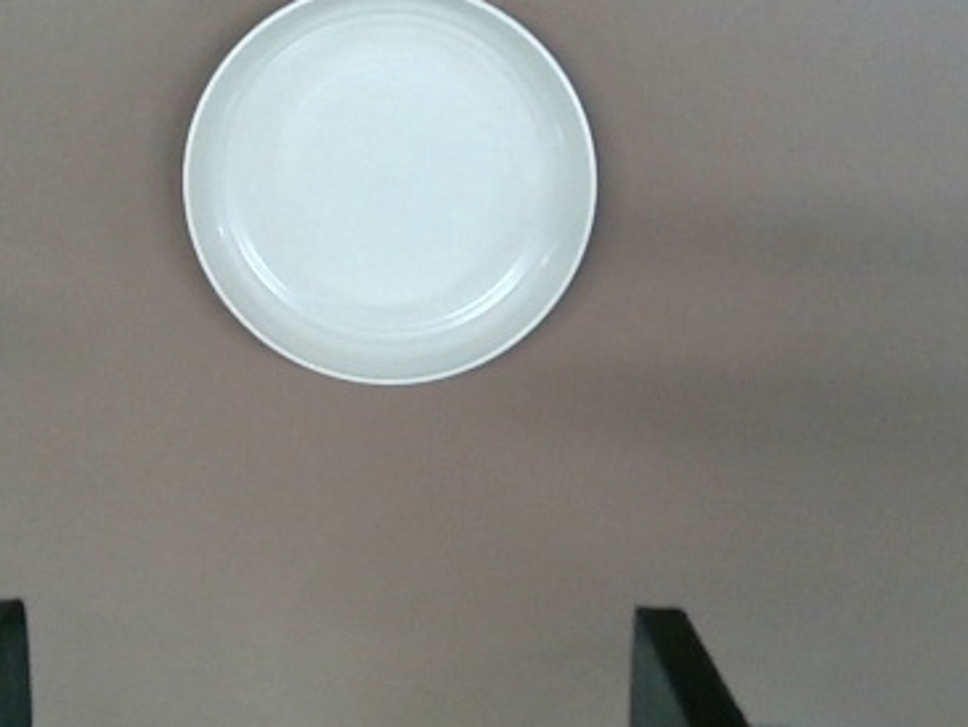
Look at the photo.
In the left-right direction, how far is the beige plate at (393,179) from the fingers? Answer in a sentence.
My estimate is 0.8 cm to the right.

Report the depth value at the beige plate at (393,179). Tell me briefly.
Around 51.4 cm.

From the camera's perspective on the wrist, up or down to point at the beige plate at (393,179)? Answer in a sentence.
The gripper should go up.

